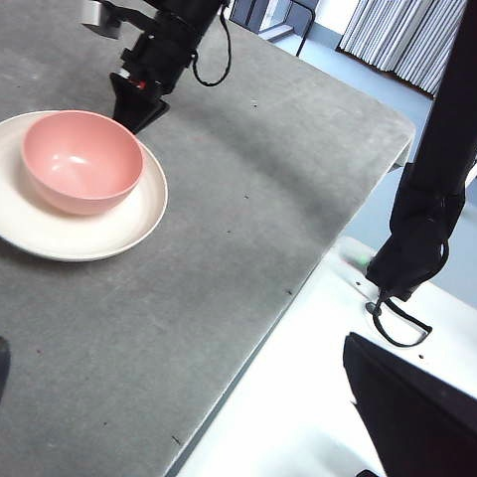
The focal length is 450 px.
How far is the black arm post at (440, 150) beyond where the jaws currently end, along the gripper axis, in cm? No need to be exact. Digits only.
35

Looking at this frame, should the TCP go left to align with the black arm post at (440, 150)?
no

